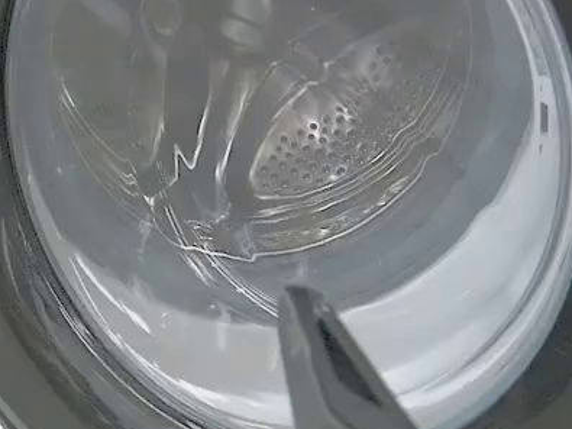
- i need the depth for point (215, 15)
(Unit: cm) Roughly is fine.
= 45
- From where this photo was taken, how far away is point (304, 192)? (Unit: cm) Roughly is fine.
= 50
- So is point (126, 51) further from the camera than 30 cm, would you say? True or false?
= true
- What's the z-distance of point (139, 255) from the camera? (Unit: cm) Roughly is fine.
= 50
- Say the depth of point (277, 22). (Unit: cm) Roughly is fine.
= 45
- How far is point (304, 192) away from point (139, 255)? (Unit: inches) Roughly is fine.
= 5
